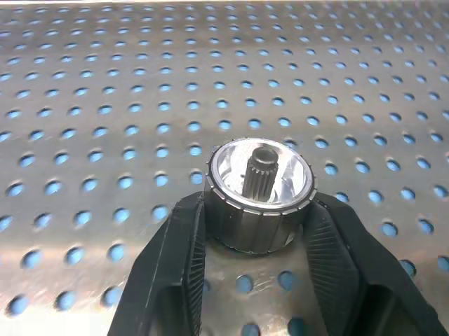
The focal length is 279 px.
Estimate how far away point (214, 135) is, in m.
0.139
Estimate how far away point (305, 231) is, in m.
0.091
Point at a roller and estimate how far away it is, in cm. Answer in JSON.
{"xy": [259, 190], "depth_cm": 8.5}
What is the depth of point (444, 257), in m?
0.107
